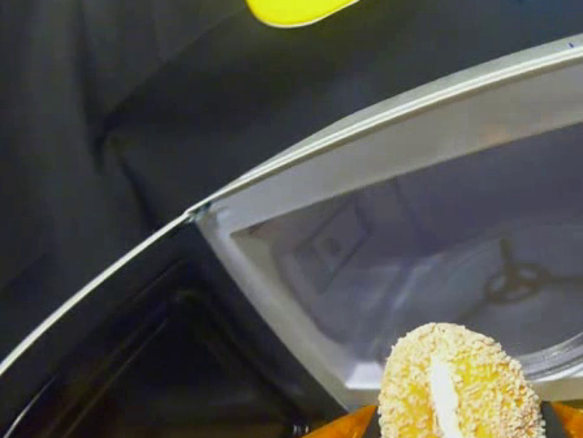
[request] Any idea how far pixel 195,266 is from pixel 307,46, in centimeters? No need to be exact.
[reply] The segment joining pixel 195,266 and pixel 307,46 has a length of 50 centimeters.
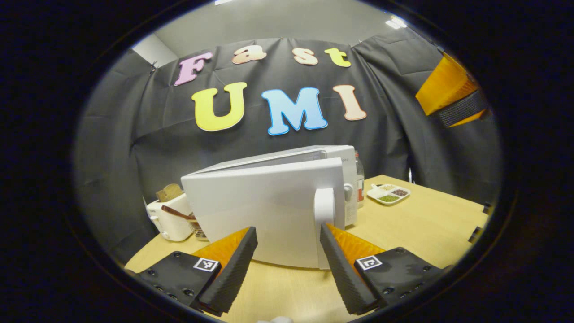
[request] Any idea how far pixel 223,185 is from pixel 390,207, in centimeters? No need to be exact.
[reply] The segment joining pixel 223,185 and pixel 390,207 has a length of 54 centimeters.
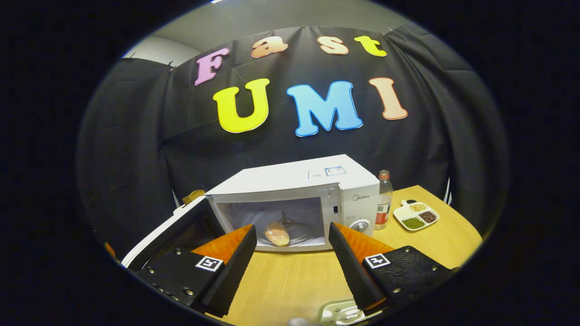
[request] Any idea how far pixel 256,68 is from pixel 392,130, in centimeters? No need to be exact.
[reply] The segment joining pixel 256,68 and pixel 392,130 has a length of 84 centimeters.
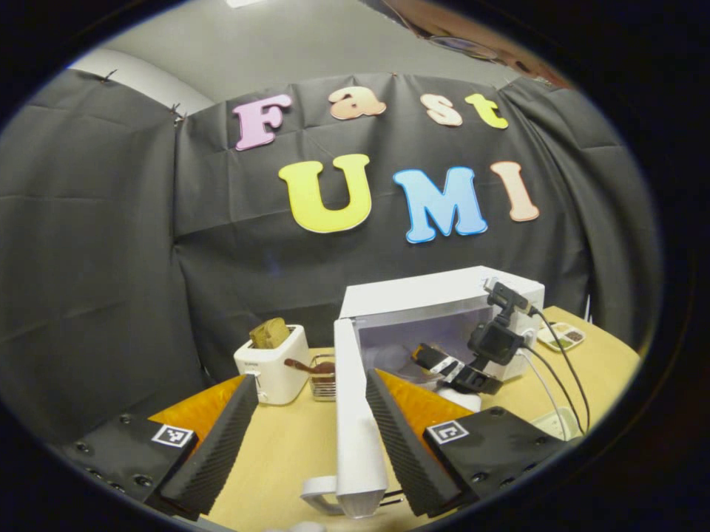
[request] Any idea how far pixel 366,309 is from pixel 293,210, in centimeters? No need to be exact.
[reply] The segment joining pixel 366,309 and pixel 293,210 has a length of 56 centimeters.
